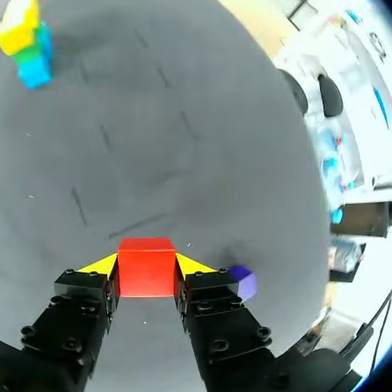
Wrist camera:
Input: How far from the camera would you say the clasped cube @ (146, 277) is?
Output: 95 millimeters.
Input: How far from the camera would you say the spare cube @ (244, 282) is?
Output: 170 millimeters.
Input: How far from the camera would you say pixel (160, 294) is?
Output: 98 millimeters.
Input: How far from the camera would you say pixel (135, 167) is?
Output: 167 millimeters.
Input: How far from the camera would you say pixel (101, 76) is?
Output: 154 millimeters.
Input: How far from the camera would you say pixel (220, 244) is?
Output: 196 millimeters.
